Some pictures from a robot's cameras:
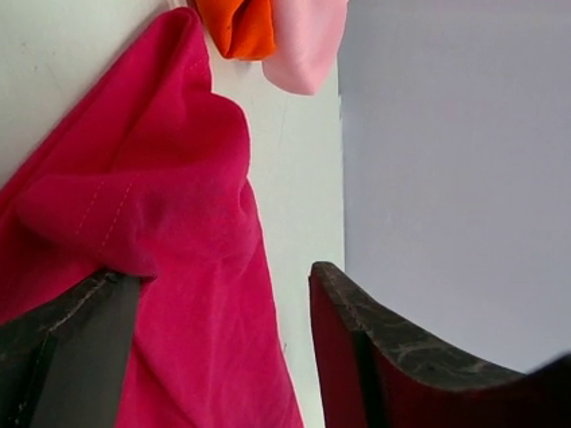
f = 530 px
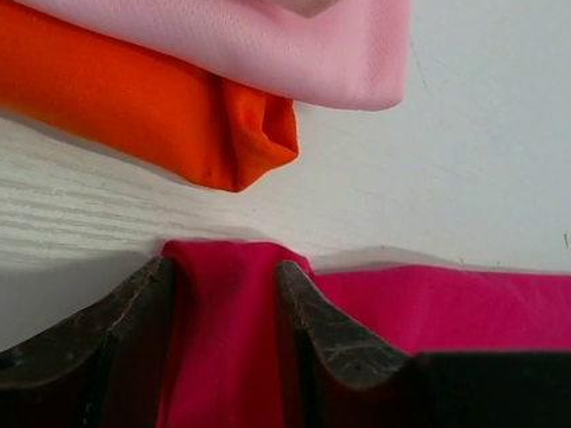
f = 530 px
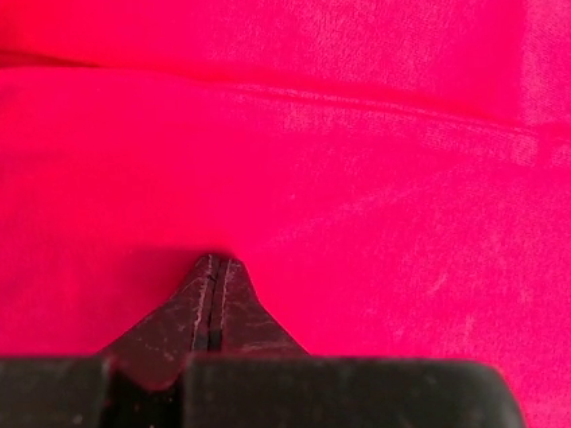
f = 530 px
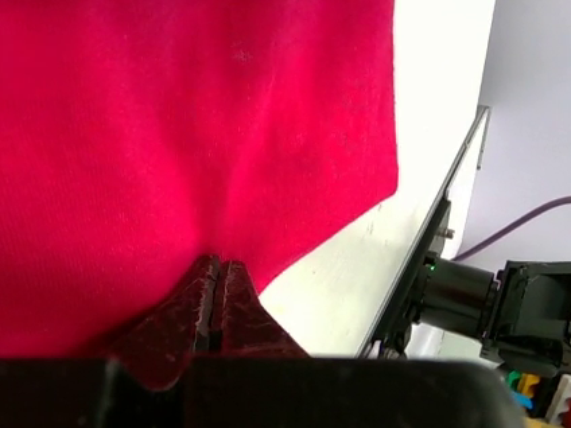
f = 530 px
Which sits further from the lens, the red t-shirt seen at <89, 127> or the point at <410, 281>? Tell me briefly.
The point at <410, 281> is further away.

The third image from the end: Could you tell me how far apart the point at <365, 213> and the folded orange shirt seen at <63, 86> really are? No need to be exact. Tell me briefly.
The distance is about 14 centimetres.

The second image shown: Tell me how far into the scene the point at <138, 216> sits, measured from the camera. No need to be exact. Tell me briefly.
15 centimetres.

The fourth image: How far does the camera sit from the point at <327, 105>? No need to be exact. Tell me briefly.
Close to 15 centimetres.

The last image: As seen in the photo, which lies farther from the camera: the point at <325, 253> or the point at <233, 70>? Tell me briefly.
I'd go with the point at <325, 253>.

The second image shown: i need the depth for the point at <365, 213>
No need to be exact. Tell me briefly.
22 centimetres from the camera.

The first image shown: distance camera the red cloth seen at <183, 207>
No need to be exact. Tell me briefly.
Depth: 17 centimetres.

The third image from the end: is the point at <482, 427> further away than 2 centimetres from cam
Yes.

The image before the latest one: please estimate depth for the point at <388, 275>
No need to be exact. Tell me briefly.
Close to 16 centimetres.

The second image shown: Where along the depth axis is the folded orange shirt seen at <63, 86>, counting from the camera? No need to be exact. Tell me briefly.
The folded orange shirt seen at <63, 86> sits about 11 centimetres away.

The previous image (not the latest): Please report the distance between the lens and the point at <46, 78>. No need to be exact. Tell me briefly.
Around 12 centimetres.

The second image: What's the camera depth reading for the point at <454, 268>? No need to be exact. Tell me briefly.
About 26 centimetres.

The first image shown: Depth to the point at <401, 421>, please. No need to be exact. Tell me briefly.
It's about 6 centimetres away.

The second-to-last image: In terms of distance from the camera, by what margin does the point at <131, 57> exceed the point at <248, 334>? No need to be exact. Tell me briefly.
by 4 centimetres

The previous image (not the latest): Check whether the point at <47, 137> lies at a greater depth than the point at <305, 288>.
No.

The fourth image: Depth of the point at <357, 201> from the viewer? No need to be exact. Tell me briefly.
The point at <357, 201> sits about 18 centimetres away.

